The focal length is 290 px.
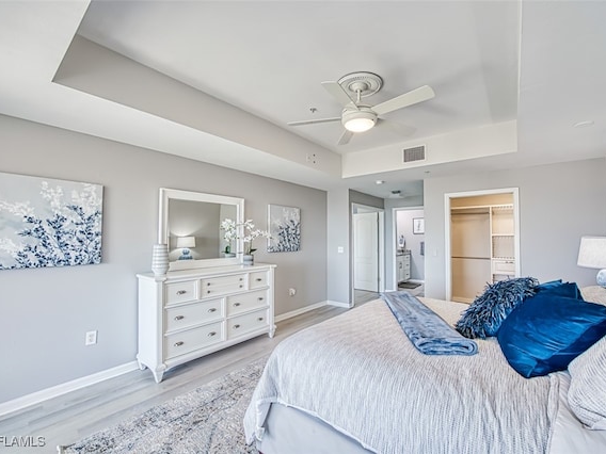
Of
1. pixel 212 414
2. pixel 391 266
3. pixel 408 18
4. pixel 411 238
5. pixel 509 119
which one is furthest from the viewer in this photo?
pixel 411 238

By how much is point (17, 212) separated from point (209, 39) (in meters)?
2.02

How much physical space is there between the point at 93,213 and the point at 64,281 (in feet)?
2.09

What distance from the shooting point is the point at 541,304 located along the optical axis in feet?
4.73

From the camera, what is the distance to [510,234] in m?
5.09

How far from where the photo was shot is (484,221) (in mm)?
5290

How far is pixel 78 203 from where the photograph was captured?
265 cm

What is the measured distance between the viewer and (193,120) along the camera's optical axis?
2.61 metres

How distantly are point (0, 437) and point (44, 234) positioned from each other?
4.72 feet

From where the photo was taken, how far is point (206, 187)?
3.72 metres

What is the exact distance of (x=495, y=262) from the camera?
510 cm

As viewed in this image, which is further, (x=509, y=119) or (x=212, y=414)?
(x=509, y=119)

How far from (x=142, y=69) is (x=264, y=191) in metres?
2.36

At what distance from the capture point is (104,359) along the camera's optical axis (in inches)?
110

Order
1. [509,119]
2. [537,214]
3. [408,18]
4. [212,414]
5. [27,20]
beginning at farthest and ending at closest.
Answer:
[537,214], [509,119], [212,414], [408,18], [27,20]

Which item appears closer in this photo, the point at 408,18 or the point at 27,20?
the point at 27,20

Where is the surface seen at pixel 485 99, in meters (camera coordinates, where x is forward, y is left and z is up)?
(2.68, -1.73, 1.21)

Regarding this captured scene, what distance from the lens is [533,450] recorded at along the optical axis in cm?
93

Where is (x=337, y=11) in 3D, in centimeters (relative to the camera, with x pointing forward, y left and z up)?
(169, -21, 127)

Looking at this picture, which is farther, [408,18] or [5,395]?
[5,395]

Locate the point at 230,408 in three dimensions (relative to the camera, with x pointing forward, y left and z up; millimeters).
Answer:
(2277, 558, -1419)

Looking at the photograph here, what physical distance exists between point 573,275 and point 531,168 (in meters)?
1.44

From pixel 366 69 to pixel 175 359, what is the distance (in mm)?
3147
